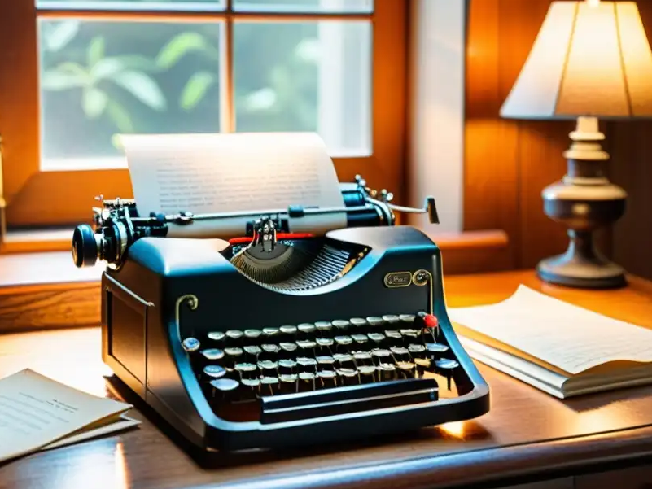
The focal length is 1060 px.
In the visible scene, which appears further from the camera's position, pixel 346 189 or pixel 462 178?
pixel 462 178

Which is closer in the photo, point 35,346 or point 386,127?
point 35,346

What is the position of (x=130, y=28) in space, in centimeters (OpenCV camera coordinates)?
(-38, -42, 206)

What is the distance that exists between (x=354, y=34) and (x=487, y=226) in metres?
0.49

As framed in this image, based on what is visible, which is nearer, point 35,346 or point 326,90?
point 35,346

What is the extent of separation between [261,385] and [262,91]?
1.02 meters

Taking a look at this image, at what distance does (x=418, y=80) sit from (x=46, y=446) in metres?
1.28

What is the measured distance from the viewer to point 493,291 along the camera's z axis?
73.5 inches

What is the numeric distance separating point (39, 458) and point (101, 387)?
0.27 meters

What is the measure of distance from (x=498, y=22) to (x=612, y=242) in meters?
0.51

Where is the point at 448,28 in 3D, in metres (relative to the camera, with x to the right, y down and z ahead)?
(0.24, -0.42, 2.06)

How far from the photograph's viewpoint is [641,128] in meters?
2.14

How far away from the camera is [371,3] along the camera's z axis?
2.18 m

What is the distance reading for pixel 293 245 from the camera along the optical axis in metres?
1.48

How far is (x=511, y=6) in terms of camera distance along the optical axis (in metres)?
2.03

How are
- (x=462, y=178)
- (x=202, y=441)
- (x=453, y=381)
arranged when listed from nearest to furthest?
(x=202, y=441), (x=453, y=381), (x=462, y=178)

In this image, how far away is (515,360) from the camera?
143 centimetres

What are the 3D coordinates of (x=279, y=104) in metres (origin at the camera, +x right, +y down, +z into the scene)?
(-0.10, -0.29, 2.18)

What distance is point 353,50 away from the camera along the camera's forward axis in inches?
87.0

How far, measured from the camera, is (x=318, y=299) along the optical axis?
4.31 feet

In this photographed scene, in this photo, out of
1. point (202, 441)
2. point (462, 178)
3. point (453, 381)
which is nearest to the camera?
point (202, 441)

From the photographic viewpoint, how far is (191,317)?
49.0 inches

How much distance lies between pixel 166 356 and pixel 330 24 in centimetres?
115
